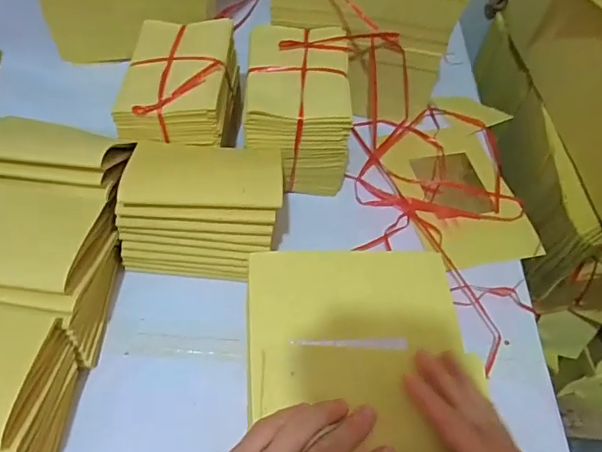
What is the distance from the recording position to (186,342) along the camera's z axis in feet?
1.761

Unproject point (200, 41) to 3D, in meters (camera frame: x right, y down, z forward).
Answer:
(-0.122, -0.223, 0.603)

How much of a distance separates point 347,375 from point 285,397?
1.90 inches

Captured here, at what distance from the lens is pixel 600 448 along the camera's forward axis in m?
1.400

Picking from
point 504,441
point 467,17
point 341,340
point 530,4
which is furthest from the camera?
point 467,17

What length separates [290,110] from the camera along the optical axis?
54.7cm

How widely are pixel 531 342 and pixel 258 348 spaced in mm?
353

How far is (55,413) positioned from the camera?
0.437 metres

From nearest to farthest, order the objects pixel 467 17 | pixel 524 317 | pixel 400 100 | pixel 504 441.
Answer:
pixel 504 441 → pixel 524 317 → pixel 400 100 → pixel 467 17

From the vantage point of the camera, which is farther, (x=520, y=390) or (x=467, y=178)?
(x=467, y=178)

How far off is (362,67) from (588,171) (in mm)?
328

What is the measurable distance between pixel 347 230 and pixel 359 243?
24mm

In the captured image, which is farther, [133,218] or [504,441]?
[133,218]

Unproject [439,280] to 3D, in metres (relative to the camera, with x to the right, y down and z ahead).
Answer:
(0.109, 0.043, 0.396)

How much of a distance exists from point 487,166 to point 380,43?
22.8 cm

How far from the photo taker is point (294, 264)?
396 millimetres

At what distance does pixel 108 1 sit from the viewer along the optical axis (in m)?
0.624

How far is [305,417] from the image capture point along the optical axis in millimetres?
325

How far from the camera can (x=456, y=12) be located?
61.2 centimetres

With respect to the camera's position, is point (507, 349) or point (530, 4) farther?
point (530, 4)

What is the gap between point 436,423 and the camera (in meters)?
0.325

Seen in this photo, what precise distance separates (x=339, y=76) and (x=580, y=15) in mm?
353

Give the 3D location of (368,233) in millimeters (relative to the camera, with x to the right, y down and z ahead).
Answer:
(84, 9, 629)
